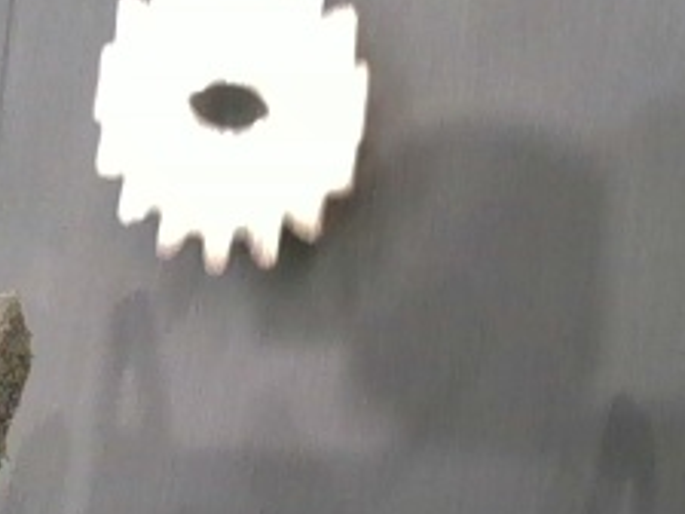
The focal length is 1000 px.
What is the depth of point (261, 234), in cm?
15.0
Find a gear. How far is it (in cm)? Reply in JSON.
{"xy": [230, 71], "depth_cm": 14.7}
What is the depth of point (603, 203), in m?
0.167
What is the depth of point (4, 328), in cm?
11.7
